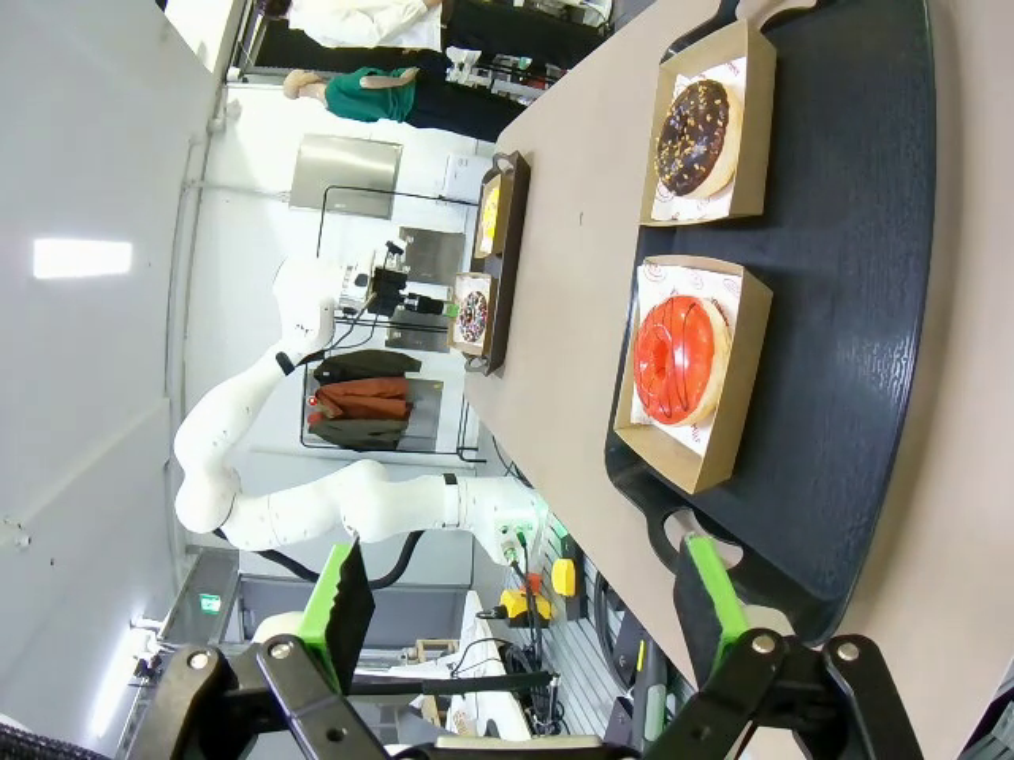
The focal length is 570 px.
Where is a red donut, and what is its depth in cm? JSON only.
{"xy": [682, 349], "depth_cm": 37.6}
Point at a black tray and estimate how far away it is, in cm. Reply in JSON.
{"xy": [840, 244], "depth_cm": 27.7}
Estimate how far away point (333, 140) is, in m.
4.086
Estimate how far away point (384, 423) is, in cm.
427.0
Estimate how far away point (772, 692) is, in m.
0.084
